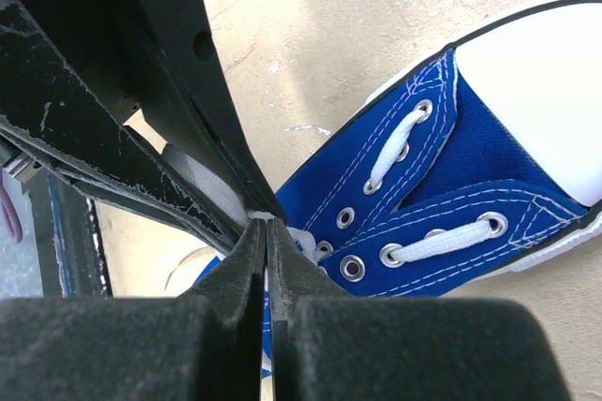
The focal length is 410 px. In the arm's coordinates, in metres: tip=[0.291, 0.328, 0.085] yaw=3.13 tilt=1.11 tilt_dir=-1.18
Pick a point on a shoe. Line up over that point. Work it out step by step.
Shoe: pixel (488, 162)
Where the gripper would land: (314, 223)
Offset right in the picture ≈ 0.069 m
Offset up in the picture ≈ 0.021 m
Picture right, in the arm's axes = (cos(yaw), sin(yaw)) = (cos(3.13), sin(3.13)) = (-1.000, 0.012)
Picture up, in the arm's axes = (-sin(yaw), cos(yaw)) = (-0.012, -1.000)
Move = offset right * picture right + offset up * picture up = 0.069 * (-1.000, 0.012) + 0.021 * (-0.012, -1.000) = (-0.069, -0.020) m
New position = tip + move = (0.291, 0.328) + (-0.069, -0.020) = (0.222, 0.308) m
Distance to move = sqrt((-0.069)^2 + (-0.020)^2) = 0.072 m
Already lined up (within 0.02 m)? 0.072 >= 0.02, so no
